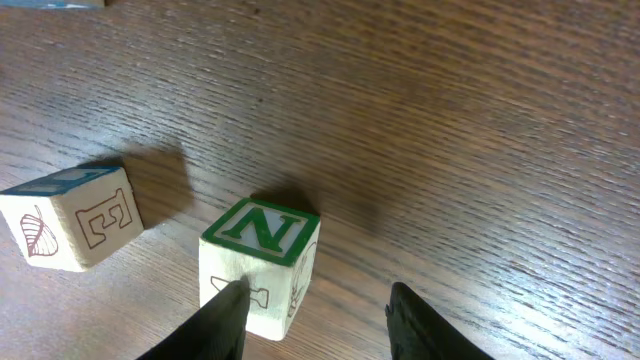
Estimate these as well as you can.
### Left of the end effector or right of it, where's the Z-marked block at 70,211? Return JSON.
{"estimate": "left"}

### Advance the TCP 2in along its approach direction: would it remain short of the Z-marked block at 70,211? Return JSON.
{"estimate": false}

